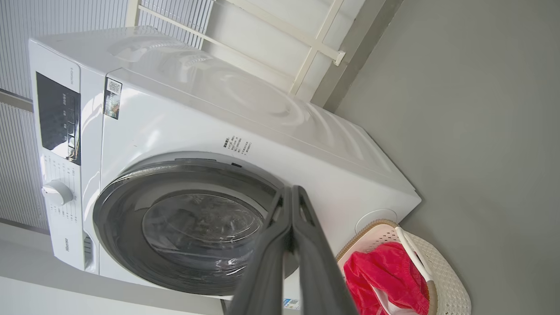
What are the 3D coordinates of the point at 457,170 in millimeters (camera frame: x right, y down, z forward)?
(401, 29, 493)

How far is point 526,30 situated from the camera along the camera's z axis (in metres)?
0.44

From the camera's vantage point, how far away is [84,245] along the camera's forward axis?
546 mm

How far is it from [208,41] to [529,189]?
4.207 feet

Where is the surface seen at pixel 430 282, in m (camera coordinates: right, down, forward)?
(0.227, 0.190, 0.330)

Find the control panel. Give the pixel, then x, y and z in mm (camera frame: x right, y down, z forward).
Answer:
[56,119], at (-398, -67, 385)

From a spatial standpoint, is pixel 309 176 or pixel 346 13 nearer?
pixel 309 176

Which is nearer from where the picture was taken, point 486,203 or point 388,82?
point 486,203

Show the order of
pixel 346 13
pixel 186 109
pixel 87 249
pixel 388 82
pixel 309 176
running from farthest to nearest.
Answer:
pixel 346 13 → pixel 388 82 → pixel 87 249 → pixel 309 176 → pixel 186 109

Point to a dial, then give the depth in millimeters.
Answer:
(57, 191), 442 millimeters

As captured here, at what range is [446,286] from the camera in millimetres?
350

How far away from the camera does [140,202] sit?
449mm

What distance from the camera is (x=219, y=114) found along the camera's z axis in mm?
407

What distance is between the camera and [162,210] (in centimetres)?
50.3

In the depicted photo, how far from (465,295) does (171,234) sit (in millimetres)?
635

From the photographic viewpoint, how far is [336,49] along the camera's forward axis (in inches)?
49.12

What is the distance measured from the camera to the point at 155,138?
15.86 inches

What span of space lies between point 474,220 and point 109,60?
2.457 feet

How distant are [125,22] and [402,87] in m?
1.26
